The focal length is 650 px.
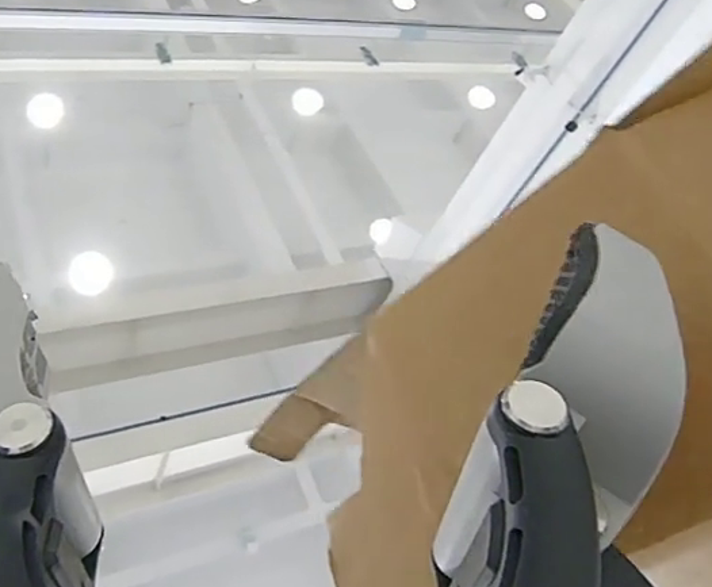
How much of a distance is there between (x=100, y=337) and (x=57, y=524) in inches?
135.11

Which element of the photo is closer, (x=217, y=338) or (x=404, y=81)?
(x=217, y=338)

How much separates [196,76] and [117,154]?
736 mm

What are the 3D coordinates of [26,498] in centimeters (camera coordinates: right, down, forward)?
(-4.4, 2.7, 8.1)

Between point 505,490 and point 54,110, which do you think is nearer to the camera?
point 505,490

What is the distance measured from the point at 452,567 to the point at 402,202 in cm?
430.4

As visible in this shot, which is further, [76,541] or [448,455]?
[448,455]

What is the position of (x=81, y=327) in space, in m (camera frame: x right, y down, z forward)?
(-1.436, 0.205, 3.139)

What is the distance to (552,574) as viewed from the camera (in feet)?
0.247

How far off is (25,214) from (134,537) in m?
1.849

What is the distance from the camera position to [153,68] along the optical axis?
387.4 centimetres

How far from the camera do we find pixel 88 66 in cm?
369.6

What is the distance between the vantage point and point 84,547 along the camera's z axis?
0.095m

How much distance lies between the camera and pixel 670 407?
9.5 centimetres

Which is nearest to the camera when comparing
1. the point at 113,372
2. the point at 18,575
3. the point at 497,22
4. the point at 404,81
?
the point at 18,575

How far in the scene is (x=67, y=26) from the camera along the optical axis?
344.3 centimetres

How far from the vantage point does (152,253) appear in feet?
11.901

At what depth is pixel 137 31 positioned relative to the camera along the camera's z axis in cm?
371.5

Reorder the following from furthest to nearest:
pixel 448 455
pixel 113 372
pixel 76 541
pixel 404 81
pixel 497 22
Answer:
1. pixel 497 22
2. pixel 404 81
3. pixel 113 372
4. pixel 448 455
5. pixel 76 541

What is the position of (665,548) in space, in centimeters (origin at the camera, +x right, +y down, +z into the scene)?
(5.8, 5.0, 13.1)

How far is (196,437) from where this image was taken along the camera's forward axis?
3.041 m

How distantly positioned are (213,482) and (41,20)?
105.89 inches

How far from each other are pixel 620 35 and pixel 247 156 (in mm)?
2463
